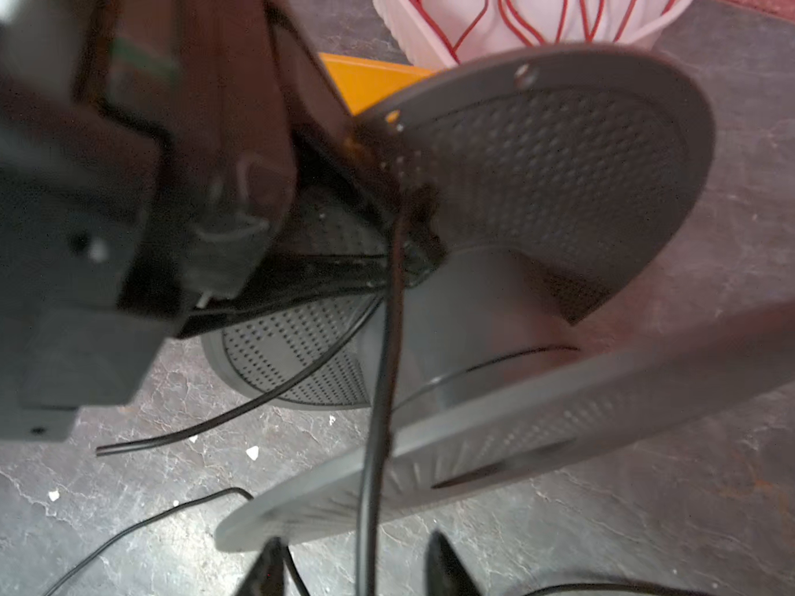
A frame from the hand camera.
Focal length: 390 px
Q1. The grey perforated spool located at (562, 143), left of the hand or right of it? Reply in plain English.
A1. Pretty sure it's right.

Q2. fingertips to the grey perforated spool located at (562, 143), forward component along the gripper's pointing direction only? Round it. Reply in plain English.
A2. Around 5 centimeters to go.

